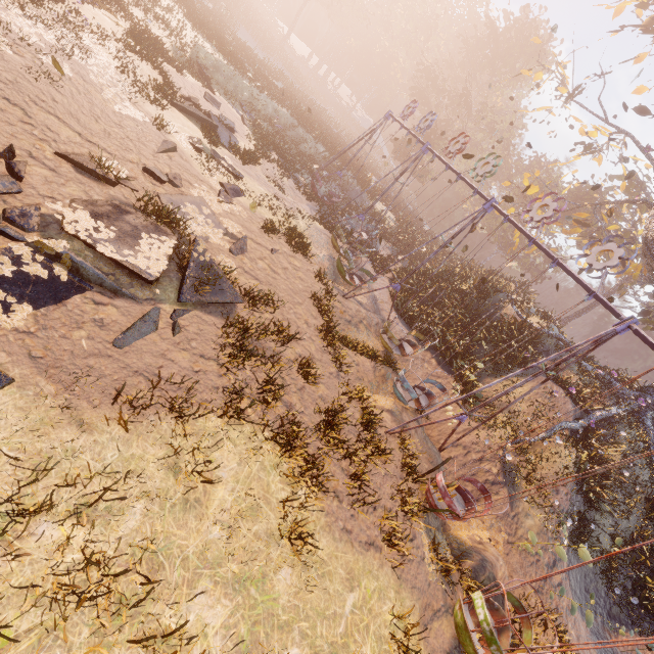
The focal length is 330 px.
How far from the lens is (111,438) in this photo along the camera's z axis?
14.9 feet

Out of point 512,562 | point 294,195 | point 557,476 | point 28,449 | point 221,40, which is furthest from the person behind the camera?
point 221,40

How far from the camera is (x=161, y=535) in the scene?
4254mm

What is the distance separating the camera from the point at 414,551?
7.07 metres

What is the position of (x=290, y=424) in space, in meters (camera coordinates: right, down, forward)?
(-0.77, 2.07, 6.92)

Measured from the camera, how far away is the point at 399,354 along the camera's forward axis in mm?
13453

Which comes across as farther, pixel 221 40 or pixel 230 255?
pixel 221 40

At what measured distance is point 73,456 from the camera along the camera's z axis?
413cm

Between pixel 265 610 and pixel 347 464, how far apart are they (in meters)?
3.31

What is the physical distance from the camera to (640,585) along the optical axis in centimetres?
1267

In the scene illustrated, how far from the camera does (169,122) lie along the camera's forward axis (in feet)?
37.8

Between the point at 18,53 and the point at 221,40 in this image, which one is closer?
the point at 18,53

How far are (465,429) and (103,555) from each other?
40.2 feet

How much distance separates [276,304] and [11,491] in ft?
22.2

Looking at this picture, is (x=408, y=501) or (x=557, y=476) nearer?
(x=408, y=501)

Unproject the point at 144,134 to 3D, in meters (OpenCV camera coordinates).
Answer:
(-5.84, -6.17, 10.48)

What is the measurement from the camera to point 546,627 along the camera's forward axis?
8.45 metres

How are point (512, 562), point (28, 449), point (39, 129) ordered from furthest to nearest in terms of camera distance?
point (512, 562) > point (39, 129) > point (28, 449)

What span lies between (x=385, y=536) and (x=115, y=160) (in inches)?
437

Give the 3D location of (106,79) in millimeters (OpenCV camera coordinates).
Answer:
(-7082, -7969, 10516)

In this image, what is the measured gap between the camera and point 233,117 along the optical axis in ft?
61.8

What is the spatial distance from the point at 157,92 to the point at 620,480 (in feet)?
82.1

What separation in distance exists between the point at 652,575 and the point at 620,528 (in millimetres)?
1875
